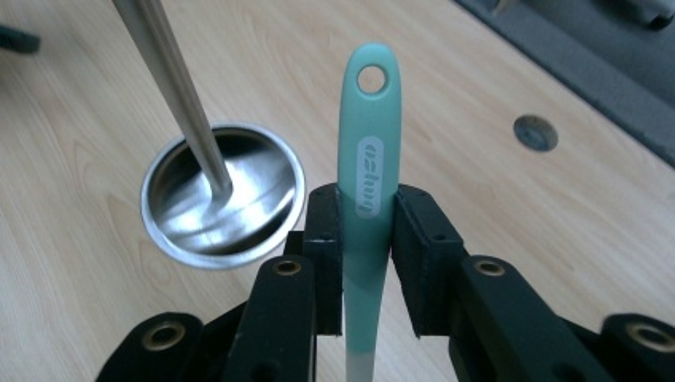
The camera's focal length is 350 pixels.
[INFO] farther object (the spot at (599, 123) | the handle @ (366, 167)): the spot at (599, 123)
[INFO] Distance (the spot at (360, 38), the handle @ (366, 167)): 14.7 inches
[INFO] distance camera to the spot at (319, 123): 14.2 inches
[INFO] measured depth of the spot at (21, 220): 11.5 inches
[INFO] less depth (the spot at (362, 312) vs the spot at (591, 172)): the spot at (362, 312)
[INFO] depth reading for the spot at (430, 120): 14.7 inches
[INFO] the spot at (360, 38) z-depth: 16.5 inches
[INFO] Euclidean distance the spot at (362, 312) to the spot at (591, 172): 13.8 inches
